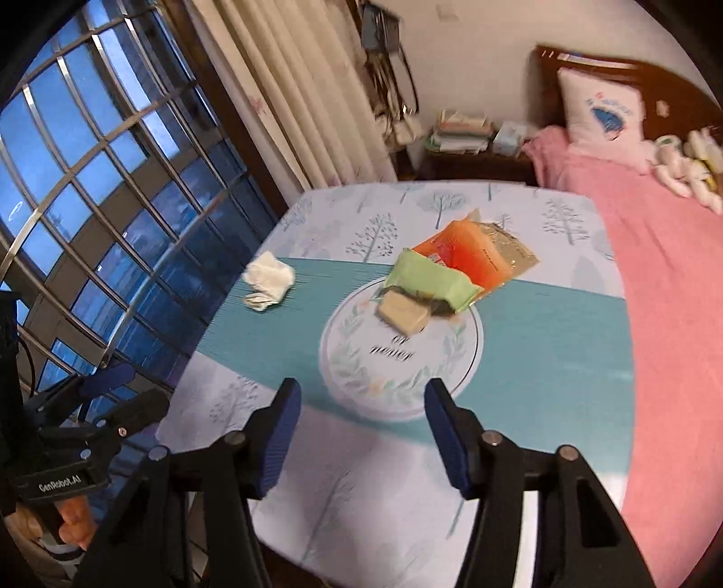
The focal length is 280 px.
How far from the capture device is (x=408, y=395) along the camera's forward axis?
28.3cm

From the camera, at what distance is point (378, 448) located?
0.259m

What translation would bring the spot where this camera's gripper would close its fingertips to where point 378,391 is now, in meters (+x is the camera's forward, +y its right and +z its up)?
(0.167, 0.017, -0.052)

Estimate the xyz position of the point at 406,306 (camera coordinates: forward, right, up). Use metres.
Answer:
(0.320, 0.051, 0.005)

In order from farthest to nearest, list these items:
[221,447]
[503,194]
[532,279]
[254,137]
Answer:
[254,137] > [503,194] > [532,279] > [221,447]

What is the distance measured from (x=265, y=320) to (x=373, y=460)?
269mm

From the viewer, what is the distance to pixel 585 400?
0.686ft

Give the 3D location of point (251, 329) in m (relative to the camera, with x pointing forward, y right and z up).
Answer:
(0.415, -0.175, -0.029)

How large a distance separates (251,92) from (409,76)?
665mm

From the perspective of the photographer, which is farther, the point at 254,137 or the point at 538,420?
the point at 254,137

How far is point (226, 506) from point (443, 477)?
0.231 metres

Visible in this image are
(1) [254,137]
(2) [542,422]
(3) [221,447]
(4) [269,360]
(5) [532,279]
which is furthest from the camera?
(1) [254,137]

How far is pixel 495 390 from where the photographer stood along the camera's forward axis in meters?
0.255

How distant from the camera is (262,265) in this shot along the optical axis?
1.325 feet

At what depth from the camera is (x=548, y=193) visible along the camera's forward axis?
0.393 meters

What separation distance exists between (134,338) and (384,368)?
2.176 ft

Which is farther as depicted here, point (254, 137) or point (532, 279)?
point (254, 137)

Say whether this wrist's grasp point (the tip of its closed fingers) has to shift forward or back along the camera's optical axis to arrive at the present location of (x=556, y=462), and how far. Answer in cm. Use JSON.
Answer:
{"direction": "back", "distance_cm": 6.8}

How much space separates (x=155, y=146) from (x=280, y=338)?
64.1cm

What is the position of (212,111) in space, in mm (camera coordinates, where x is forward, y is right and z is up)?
(583, -455, 605)

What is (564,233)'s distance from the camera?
1.097 feet

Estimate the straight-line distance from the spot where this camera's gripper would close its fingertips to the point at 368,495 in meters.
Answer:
0.179

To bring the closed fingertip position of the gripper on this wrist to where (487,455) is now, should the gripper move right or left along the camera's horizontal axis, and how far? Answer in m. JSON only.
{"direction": "right", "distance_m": 0.038}

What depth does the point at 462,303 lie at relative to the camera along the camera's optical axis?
0.942ft

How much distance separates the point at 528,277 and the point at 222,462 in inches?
14.59

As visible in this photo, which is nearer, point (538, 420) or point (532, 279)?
point (538, 420)

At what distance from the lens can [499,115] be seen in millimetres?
927
